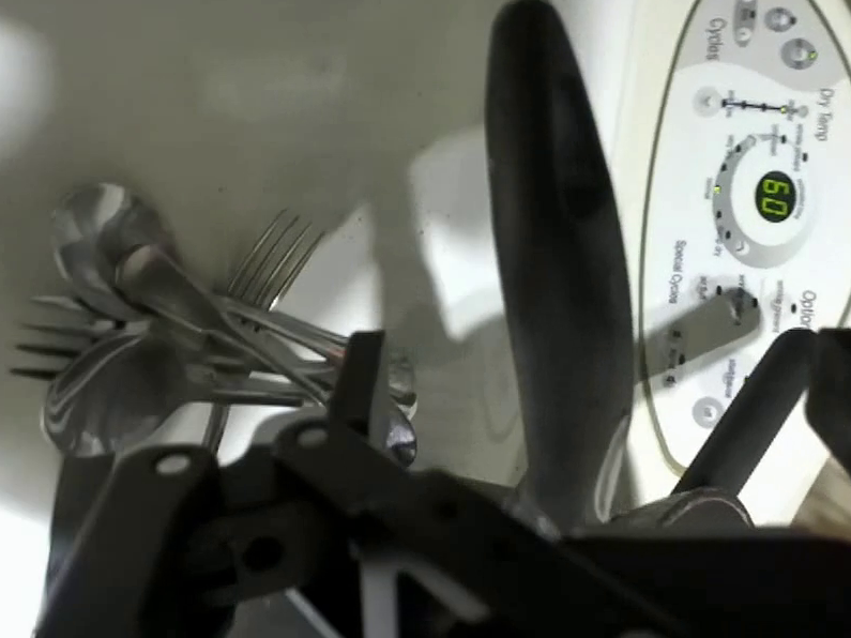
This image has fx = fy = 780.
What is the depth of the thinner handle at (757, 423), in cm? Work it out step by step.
Real size ≈ 2.7 cm
Opposite edges: (729, 404), (776, 436)
Size in the image = √((776 - 729)² + (436 - 404)²) = 57 px
Depth = focal length · real size / size in the image = 780 · 2.7 / 57 = 36.9 cm
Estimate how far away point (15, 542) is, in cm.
22.2
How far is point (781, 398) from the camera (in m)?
0.399
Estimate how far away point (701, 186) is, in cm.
50.6
